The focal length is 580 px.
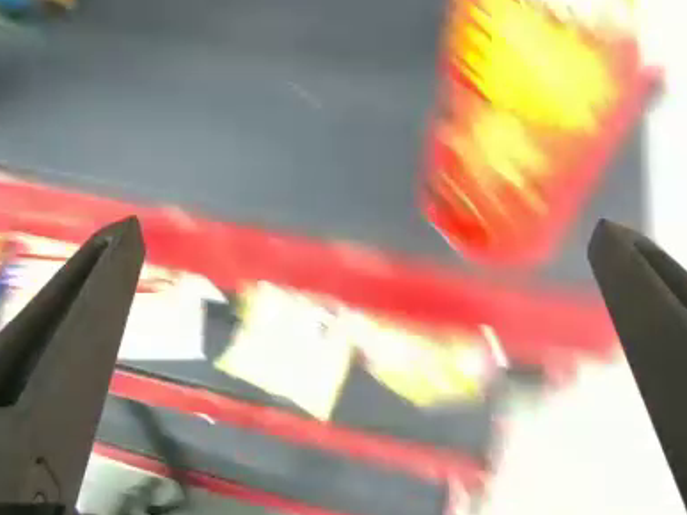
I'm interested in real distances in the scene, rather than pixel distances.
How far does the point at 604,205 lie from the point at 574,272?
45 millimetres

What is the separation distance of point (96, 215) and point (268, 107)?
4.80 inches

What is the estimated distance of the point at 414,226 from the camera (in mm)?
316

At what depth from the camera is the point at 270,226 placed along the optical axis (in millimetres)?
317

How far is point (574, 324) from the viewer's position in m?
0.31

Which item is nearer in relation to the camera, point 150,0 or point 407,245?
point 407,245

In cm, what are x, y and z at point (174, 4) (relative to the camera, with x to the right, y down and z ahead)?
(-12.2, -18.2, 41.3)

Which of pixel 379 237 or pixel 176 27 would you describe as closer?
pixel 379 237

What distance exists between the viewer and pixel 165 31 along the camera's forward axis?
398 mm

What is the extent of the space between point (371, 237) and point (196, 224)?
0.10 meters

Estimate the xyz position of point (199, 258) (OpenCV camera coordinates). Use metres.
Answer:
(-0.084, 0.001, 0.336)

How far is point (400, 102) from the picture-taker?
0.36 meters

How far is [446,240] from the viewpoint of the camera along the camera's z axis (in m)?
0.31

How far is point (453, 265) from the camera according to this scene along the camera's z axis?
31.1 centimetres

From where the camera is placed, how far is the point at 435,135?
0.35m

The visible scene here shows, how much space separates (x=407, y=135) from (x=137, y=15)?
218mm

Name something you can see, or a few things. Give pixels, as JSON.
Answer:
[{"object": "blurred red can", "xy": [533, 98]}]
